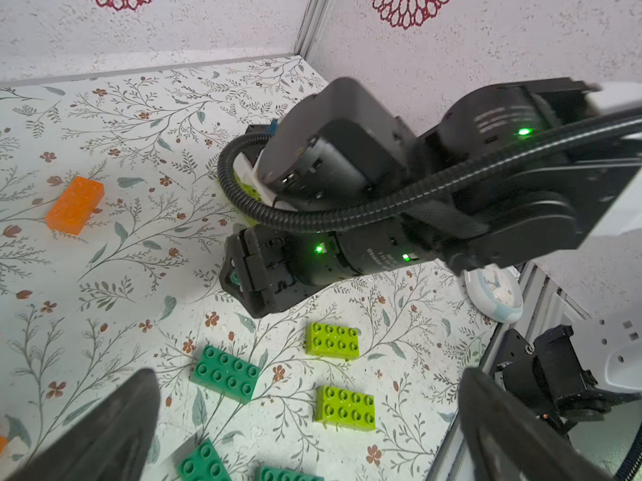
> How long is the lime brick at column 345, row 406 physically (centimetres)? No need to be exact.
7cm
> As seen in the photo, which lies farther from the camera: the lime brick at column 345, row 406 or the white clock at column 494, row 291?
The white clock
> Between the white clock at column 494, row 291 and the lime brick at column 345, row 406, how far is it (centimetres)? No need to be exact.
33cm
